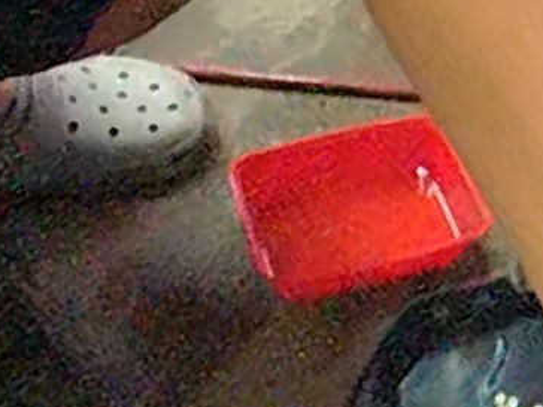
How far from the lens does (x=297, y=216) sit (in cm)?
68.5

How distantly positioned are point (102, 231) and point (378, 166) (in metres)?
0.21

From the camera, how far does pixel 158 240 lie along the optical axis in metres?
0.67

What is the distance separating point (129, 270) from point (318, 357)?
0.473 feet

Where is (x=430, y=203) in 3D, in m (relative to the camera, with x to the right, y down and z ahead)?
(0.120, 0.000, 0.693)

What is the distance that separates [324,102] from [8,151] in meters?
0.26

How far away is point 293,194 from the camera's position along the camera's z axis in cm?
69.5

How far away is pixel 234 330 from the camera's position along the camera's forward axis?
25.46 inches

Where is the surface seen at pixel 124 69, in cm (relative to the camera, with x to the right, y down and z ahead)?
(-11.7, -10.7, 73.9)

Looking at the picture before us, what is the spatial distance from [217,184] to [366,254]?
121 mm

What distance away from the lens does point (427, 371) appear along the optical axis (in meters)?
0.62

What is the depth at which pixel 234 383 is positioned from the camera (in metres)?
0.63

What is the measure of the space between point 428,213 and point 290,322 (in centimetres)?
13.3

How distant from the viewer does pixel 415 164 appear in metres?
0.71

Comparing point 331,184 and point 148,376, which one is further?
point 331,184

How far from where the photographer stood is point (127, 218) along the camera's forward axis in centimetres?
66.9

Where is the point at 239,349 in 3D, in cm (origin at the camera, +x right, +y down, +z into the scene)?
(-2.1, 9.9, 64.1)

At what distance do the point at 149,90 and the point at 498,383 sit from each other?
344mm

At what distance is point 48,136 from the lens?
26.42 inches

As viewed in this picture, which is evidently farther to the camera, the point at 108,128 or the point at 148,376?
the point at 108,128
